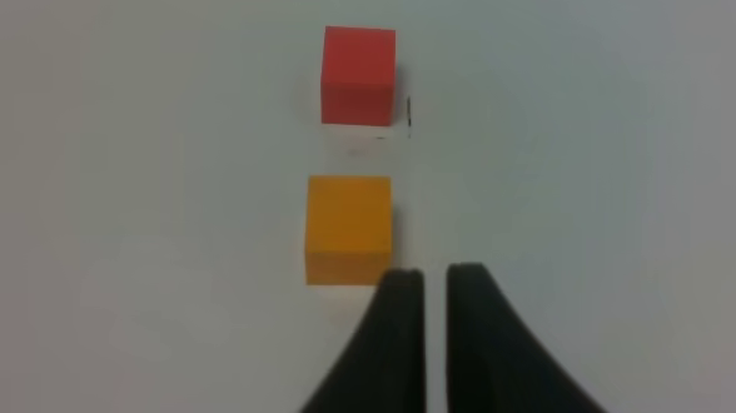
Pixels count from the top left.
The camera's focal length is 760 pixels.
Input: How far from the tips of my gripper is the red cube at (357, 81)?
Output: 0.293 metres
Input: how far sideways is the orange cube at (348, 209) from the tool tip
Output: Left: 0.022 metres
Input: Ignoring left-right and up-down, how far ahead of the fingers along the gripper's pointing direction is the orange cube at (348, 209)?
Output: 0.216 metres
